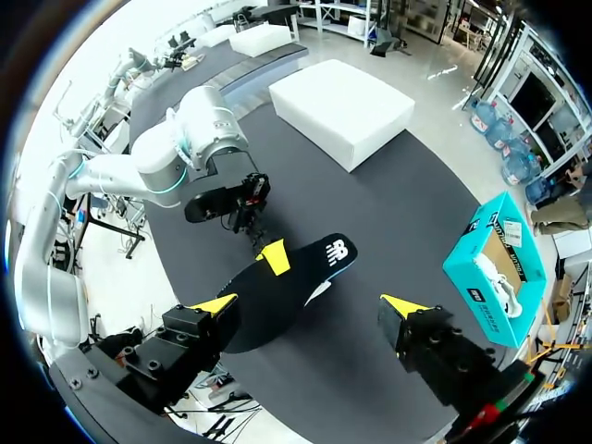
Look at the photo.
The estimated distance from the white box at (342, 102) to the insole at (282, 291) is 50.9 centimeters.
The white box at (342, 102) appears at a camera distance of 46.2 centimeters.
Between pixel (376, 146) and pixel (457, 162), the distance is 149.0 centimeters.
